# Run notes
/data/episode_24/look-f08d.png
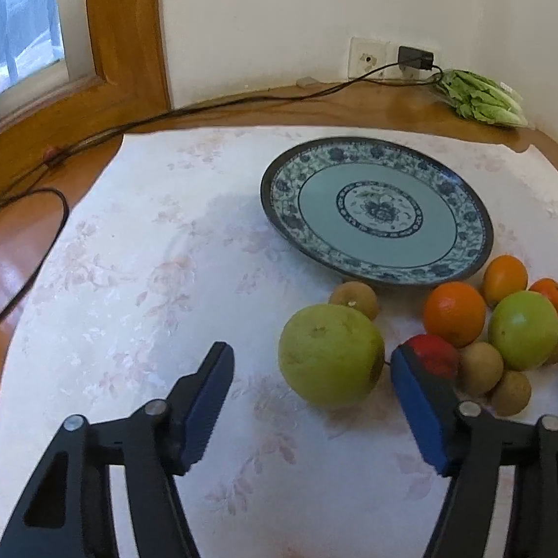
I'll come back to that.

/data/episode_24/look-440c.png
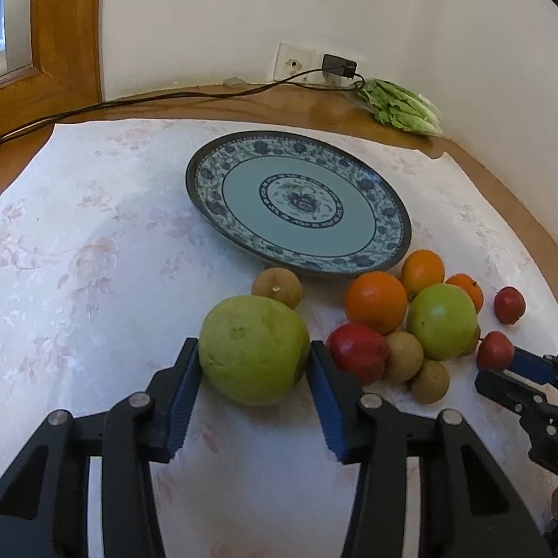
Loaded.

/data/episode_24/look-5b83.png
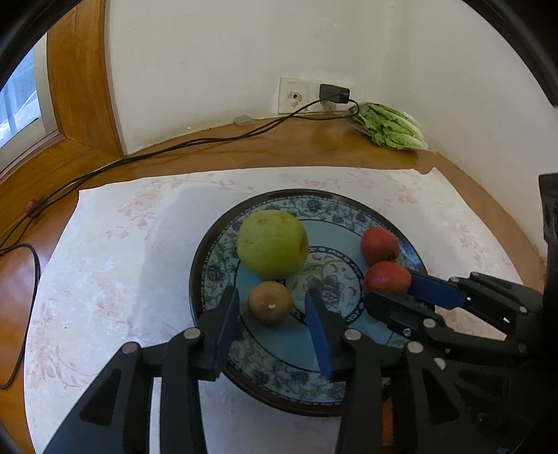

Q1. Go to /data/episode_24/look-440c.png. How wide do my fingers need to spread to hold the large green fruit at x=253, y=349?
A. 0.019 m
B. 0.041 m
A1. B

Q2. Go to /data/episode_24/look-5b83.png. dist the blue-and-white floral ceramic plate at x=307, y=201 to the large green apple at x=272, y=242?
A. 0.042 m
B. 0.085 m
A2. B

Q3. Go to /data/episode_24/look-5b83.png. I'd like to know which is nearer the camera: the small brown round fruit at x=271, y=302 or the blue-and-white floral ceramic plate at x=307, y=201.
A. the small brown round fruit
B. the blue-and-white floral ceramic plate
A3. A

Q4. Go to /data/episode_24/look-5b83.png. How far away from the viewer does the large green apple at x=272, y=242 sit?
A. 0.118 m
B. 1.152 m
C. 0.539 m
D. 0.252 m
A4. A

